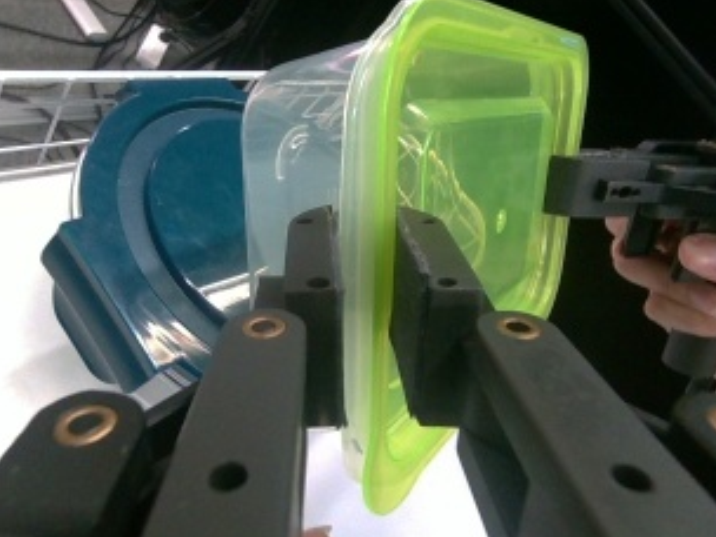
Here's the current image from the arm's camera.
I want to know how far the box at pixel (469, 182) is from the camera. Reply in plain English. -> Along the camera's viewing axis, the box at pixel (469, 182) is 193 mm out.
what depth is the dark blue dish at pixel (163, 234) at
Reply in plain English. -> The distance between the lens and the dark blue dish at pixel (163, 234) is 158 mm.
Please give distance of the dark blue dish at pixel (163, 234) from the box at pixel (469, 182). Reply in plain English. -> The actual distance between the dark blue dish at pixel (163, 234) and the box at pixel (469, 182) is close to 111 mm.
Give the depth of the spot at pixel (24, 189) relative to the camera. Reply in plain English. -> The camera is separated from the spot at pixel (24, 189) by 207 mm.
